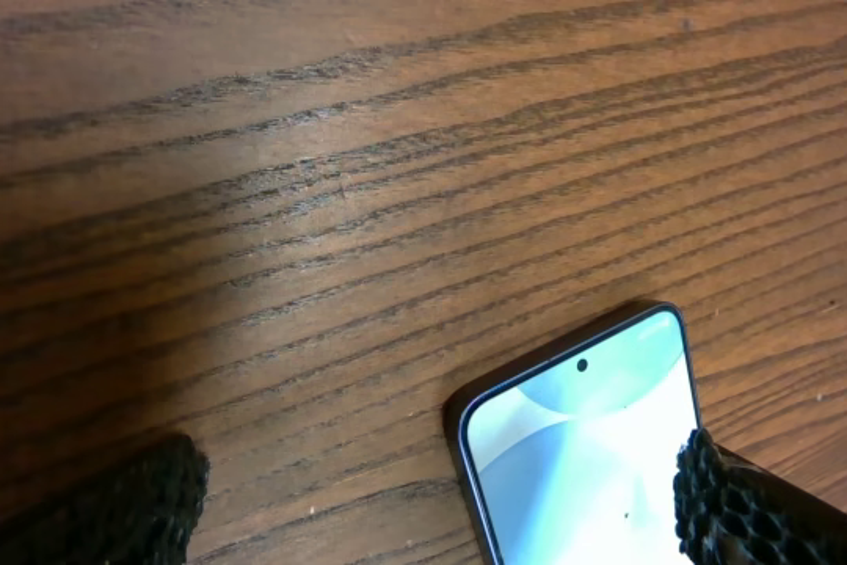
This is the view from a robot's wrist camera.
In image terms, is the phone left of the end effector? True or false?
false
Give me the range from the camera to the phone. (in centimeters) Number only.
13.1
